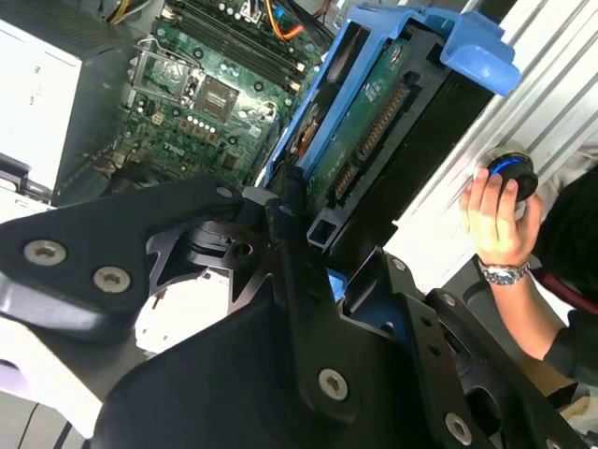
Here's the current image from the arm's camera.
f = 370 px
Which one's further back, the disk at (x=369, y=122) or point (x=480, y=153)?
point (x=480, y=153)
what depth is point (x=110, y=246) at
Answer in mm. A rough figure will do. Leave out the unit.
73
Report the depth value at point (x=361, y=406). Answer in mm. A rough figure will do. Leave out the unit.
63
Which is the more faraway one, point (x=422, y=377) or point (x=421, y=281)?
point (x=421, y=281)
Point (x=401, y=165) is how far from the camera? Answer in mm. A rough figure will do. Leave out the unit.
114
